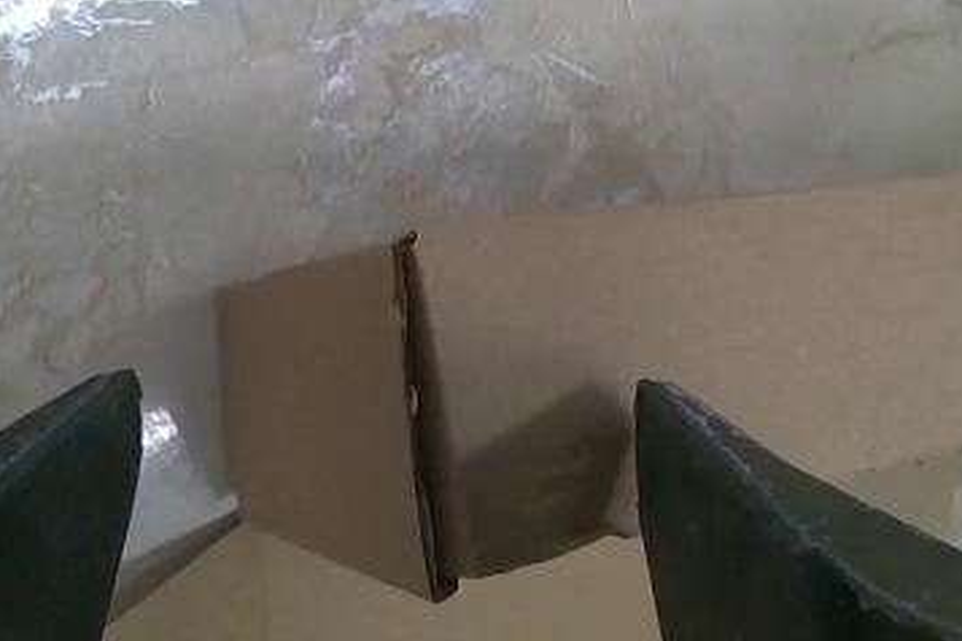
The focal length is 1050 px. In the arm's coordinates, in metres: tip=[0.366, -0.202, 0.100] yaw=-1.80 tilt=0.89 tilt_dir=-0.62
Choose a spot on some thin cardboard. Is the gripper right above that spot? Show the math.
Thin cardboard: at (427, 386)
Spot straight below the gripper: (357, 383)
Error right in the picture: about 0.005 m
Error up in the picture: about 0.002 m
Picture right, in the arm's axes = (cos(yaw), sin(yaw)) = (cos(-1.80), sin(-1.80)) = (-0.227, -0.974)
Picture up, in the arm's axes = (-sin(yaw), cos(yaw)) = (0.974, -0.227)
Move = error right * picture right + error up * picture up = 0.005 * (-0.227, -0.974) + 0.002 * (0.974, -0.227) = (0.001, -0.005) m
Target = tip + move = (0.366, -0.202) + (0.001, -0.005) = (0.367, -0.207) m
Distance to move = sqrt(0.001^2 + (-0.005)^2) = 0.005 m
Lined up (within 0.02 m)? 0.005 < 0.02, so yes
